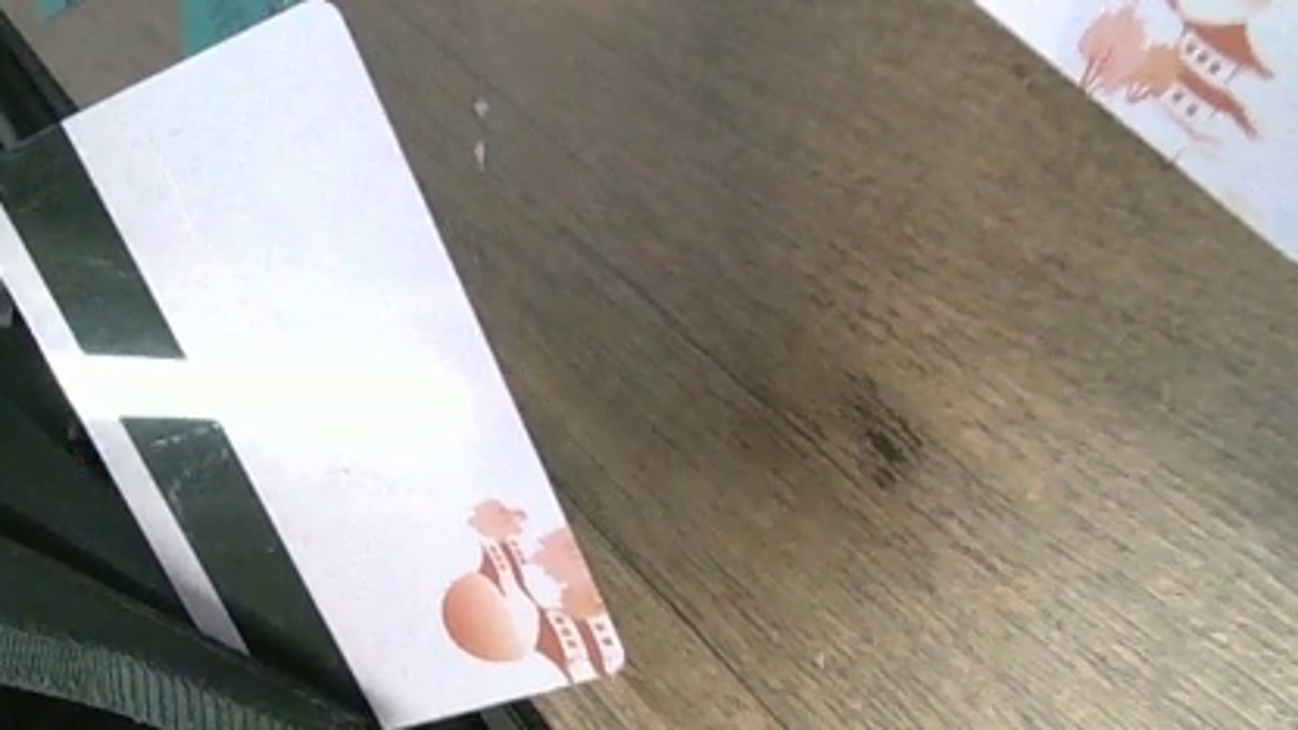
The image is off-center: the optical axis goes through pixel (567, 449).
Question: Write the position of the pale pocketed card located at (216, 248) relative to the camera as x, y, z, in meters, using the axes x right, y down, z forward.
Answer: [-0.040, -0.023, 0.140]

